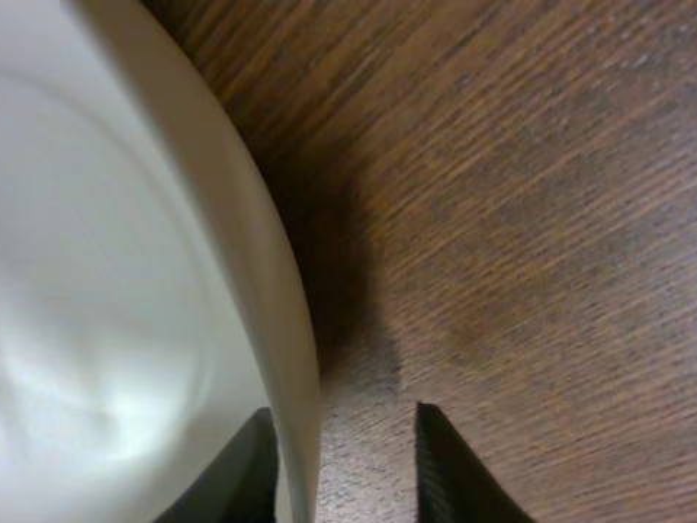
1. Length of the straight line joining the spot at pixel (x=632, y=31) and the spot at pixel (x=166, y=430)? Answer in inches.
5.5 in
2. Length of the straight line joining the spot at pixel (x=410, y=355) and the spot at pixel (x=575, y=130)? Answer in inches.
2.2 in
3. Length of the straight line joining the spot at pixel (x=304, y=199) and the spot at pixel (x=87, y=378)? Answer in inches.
3.5 in
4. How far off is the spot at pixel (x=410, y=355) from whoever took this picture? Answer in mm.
104 mm
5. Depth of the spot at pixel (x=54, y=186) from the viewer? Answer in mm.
112 mm
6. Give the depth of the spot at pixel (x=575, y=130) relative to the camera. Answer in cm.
7.9 cm
